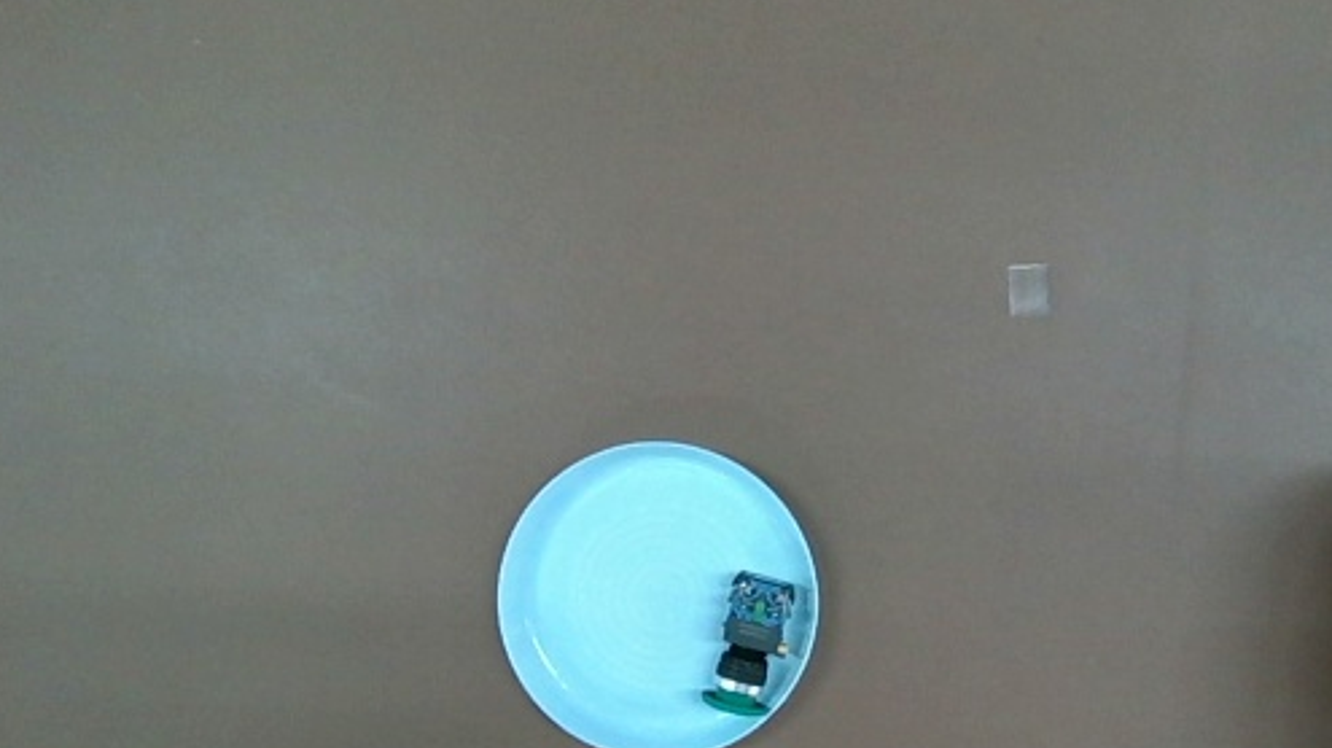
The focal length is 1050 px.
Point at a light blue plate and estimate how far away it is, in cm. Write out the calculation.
Pixel: (587, 630)
Endpoints: (496, 601), (819, 601)
Size in the image = 819 − 496 = 323 px
Physical size ≈ 18.5 cm
Distance from the camera = focal length × physical size ÷ size in the image = 1050 × 18.5 ÷ 323 = 60.1 cm
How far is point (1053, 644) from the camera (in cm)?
61.3
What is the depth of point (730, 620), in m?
0.58
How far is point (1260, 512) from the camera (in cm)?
60.6
